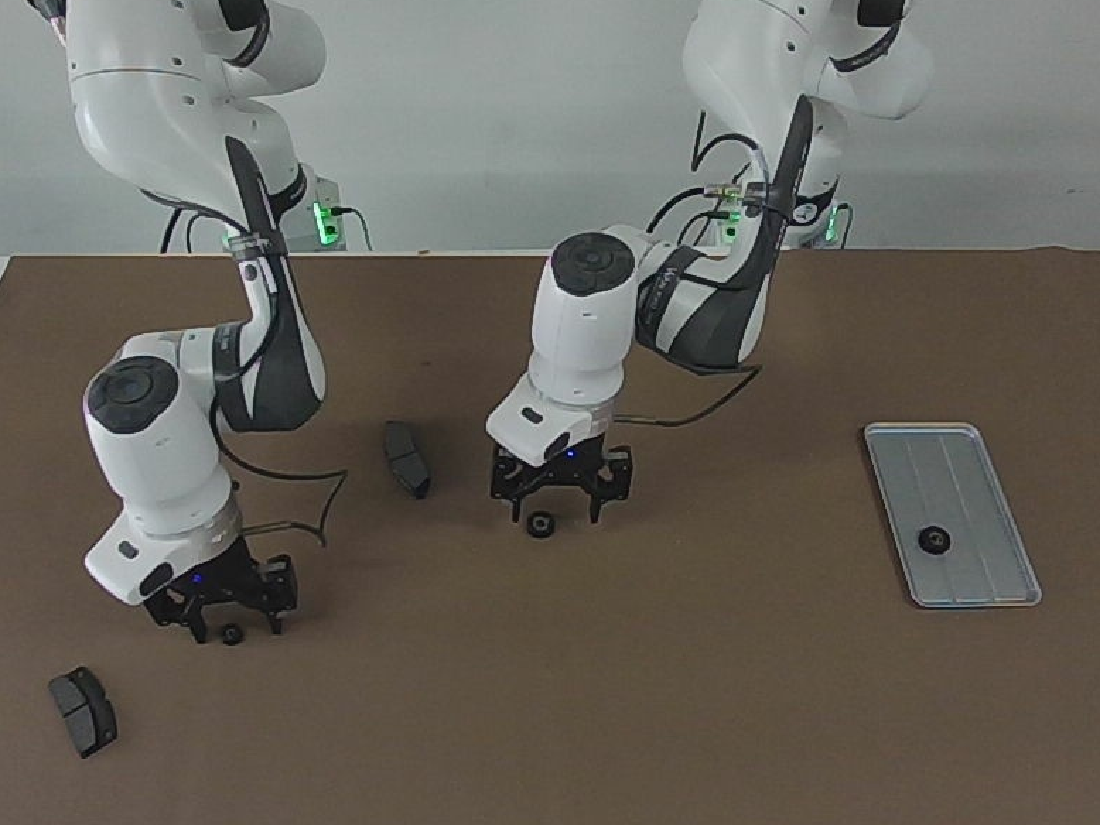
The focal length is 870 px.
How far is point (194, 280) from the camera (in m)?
1.205
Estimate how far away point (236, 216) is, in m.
0.740
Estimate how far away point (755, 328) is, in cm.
76.2
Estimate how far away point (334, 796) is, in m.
0.817
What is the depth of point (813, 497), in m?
1.019
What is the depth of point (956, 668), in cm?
89.8
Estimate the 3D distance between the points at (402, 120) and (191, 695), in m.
1.274
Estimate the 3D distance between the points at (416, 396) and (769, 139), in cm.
54.2
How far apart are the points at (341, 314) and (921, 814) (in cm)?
88.6
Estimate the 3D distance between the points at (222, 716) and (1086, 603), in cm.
91.9
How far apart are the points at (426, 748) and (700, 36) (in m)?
0.710
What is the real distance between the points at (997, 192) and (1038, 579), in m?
1.364
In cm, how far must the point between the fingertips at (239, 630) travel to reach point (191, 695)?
7.7
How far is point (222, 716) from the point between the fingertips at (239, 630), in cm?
9.0
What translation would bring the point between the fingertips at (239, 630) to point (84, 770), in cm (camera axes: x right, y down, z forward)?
-11.7, 11.2, -8.7
